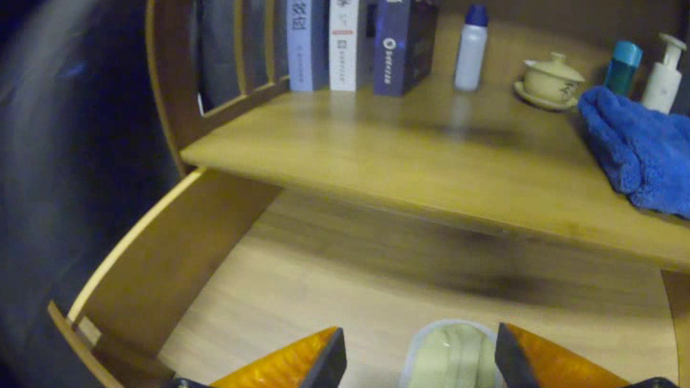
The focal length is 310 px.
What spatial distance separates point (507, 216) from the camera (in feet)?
0.552

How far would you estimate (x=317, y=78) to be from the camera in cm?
36.5

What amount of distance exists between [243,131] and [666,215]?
383 millimetres

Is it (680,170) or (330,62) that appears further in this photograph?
(330,62)

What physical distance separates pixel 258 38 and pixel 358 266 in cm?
38.5

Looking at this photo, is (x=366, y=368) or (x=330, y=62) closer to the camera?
(x=366, y=368)

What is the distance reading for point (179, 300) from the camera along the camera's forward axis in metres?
0.255

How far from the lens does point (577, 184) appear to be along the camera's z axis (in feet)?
0.620

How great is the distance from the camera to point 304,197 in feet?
1.252

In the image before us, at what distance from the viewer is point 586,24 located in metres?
0.288

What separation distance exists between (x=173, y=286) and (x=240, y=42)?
0.273 m

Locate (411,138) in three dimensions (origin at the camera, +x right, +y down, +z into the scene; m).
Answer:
(0.054, -0.054, 0.255)

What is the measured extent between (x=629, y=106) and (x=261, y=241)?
1.378ft

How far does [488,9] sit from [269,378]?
20.67 inches

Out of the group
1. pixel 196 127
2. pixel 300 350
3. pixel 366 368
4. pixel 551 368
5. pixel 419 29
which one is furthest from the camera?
pixel 419 29

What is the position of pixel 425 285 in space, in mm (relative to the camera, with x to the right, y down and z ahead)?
(71, 96, 266)

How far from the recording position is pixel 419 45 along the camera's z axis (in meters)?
0.344

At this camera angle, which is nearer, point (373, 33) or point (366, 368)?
point (366, 368)

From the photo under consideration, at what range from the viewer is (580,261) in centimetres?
26.3

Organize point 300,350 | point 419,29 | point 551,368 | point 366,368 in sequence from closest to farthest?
point 551,368 < point 300,350 < point 366,368 < point 419,29

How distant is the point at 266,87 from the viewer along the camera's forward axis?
0.345 m

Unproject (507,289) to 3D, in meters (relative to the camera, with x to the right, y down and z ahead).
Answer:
(0.149, 0.103, 0.251)

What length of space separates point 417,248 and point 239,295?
0.607 feet
